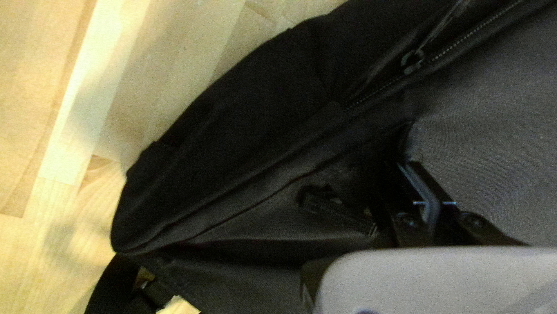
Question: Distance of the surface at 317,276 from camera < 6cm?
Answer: Nope.

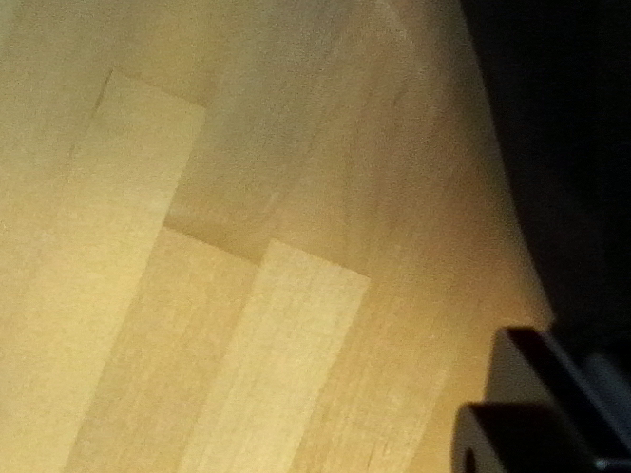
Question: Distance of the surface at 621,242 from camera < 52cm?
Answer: Yep.

